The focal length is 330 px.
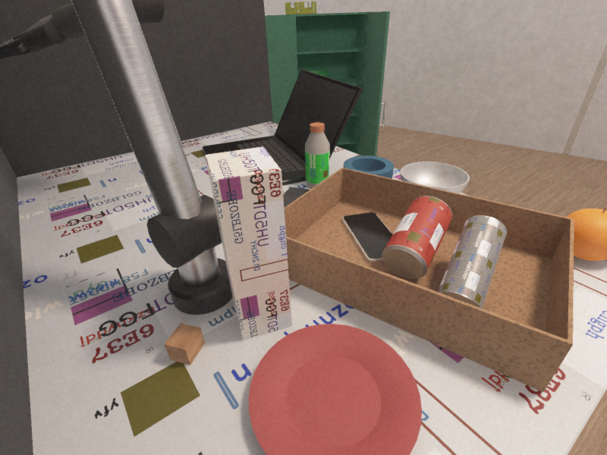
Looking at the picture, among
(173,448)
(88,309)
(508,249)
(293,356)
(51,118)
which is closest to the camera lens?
(173,448)

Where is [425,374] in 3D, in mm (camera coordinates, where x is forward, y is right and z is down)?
(365, 133, 161)

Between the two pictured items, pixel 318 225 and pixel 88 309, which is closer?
pixel 88 309

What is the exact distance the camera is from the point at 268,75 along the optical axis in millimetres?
1168

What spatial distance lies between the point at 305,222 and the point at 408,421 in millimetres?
357

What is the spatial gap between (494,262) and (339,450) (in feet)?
0.946

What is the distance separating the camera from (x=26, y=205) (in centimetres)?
73.2

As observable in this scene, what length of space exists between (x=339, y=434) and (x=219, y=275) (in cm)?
24.6

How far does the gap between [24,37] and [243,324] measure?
596 mm

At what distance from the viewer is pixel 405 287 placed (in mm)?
383

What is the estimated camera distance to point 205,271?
1.425ft

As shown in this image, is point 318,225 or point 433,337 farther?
point 318,225

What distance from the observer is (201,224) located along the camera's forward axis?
40.0cm

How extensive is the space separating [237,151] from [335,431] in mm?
294

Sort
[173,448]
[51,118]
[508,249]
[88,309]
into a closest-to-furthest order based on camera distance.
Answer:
[173,448] → [88,309] → [508,249] → [51,118]

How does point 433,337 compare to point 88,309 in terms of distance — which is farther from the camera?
point 88,309

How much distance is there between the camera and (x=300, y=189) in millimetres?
742

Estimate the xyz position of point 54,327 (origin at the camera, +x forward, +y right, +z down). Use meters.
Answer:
(0.437, -0.326, 0.130)

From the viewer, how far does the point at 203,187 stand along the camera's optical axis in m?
0.782

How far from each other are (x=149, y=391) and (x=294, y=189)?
487 millimetres

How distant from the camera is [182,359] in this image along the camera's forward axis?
15.01 inches

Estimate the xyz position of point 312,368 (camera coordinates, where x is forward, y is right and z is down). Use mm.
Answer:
(371, 11, 157)

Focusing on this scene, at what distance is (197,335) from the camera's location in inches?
15.34
